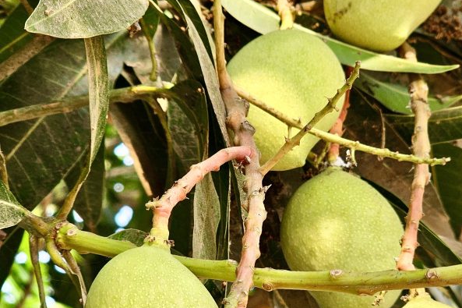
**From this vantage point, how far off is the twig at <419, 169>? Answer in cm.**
68.1 cm

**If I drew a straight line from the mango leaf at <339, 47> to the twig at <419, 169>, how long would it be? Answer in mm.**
109 mm

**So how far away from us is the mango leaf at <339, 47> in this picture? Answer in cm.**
75.5 cm

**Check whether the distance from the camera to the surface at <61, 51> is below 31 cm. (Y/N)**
N

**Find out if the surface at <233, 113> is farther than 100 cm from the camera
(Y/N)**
N

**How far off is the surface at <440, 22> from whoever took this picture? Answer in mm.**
826 mm

